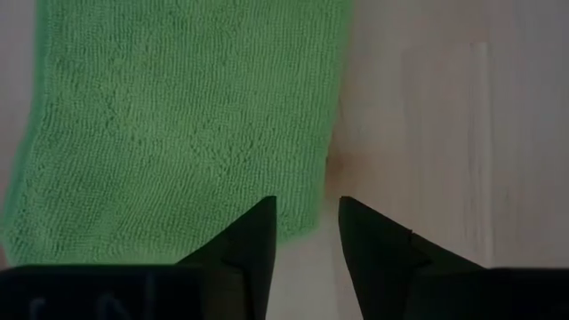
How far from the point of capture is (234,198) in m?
0.152

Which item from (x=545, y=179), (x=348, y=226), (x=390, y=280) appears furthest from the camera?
(x=545, y=179)

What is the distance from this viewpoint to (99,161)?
14.6 centimetres

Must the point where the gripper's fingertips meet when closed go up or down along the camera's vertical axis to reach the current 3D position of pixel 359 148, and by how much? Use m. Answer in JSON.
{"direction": "up", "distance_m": 0.027}

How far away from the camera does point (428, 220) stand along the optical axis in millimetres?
169

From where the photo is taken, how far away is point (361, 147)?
0.161 metres

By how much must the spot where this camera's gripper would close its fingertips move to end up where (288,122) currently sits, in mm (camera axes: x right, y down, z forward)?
(-9, -40, 40)

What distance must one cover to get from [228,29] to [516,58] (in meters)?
0.160

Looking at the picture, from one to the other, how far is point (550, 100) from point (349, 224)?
0.161m

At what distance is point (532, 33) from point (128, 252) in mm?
251

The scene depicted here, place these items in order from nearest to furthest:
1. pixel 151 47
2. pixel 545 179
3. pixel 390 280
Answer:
pixel 390 280 < pixel 151 47 < pixel 545 179

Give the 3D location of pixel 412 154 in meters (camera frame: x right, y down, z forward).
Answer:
(0.072, -0.005, 0.163)

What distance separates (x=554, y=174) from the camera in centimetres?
17.0

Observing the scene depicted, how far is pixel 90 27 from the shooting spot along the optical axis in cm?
14.3

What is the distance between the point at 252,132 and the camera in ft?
0.491

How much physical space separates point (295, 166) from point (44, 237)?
0.438 feet

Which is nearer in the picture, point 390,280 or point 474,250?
point 390,280

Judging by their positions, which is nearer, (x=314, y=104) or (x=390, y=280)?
(x=390, y=280)

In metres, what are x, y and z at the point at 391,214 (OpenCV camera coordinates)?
(0.061, 0.030, 0.167)

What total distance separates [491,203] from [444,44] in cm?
9.6

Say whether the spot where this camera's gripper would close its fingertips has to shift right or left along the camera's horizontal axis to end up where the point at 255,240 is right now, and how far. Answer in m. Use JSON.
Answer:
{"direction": "left", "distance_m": 0.018}

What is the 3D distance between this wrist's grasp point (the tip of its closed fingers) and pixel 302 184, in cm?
4.4

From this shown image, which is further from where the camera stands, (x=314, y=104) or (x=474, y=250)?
(x=474, y=250)

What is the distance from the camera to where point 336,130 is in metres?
0.159

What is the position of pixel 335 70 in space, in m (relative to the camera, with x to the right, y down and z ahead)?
(0.026, -0.049, 0.154)

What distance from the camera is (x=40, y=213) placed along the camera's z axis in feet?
0.473

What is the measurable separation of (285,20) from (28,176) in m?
0.153
